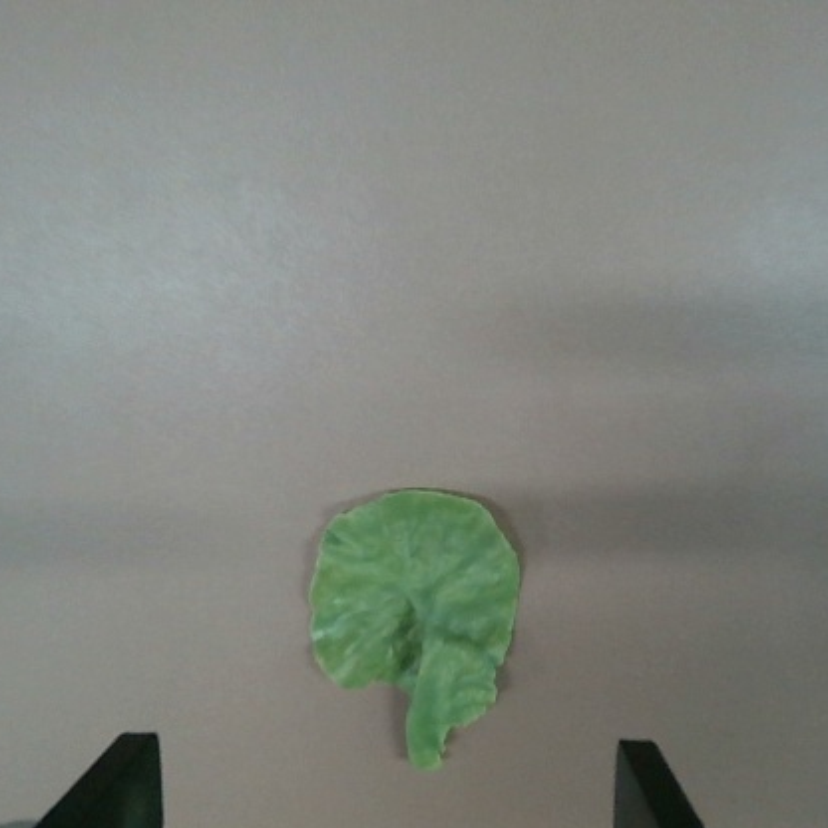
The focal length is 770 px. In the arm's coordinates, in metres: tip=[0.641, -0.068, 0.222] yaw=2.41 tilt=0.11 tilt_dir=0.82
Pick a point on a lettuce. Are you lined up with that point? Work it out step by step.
Lettuce: pixel (416, 578)
Going straight down, the gripper lands at: (417, 523)
Error right in the picture ≈ -0.001 m
Error up in the picture ≈ -0.029 m
Picture right, in the arm's axes = (cos(yaw), sin(yaw)) = (cos(2.41), sin(2.41)) = (-0.744, 0.668)
Picture up, in the arm's axes = (-sin(yaw), cos(yaw)) = (-0.668, -0.744)
Move = error right * picture right + error up * picture up = -0.001 * (-0.744, 0.668) + (-0.029) * (-0.668, -0.744) = (0.020, 0.021) m
Goal = tip + move = (0.641, -0.068) + (0.020, 0.021) = (0.661, -0.047) m
Length of the move = sqrt(0.020^2 + 0.021^2) = 0.029 m
Lined up (within 0.02 m)? 0.029 >= 0.02, so no
